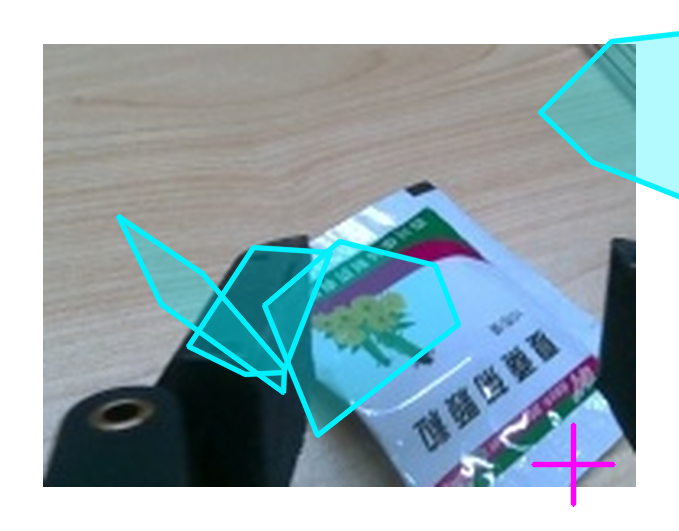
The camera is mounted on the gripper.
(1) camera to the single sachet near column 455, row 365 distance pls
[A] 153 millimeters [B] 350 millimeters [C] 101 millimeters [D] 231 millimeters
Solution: A
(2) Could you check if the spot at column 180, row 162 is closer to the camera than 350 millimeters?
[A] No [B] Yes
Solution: B
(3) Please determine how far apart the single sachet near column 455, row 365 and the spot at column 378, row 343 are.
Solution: 18 millimeters
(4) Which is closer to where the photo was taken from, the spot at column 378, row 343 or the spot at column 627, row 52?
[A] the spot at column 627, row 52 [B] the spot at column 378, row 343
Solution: B
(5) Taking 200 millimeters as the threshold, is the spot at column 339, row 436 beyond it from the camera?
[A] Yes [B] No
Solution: B
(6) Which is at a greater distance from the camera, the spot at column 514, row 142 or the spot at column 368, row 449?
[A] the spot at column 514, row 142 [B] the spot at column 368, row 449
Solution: A
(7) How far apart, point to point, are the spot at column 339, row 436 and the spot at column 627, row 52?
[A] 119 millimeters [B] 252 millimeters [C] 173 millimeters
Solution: C
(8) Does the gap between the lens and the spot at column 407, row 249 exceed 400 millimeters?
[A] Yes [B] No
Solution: B
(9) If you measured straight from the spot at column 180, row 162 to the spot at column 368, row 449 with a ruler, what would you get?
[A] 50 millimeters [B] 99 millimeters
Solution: B
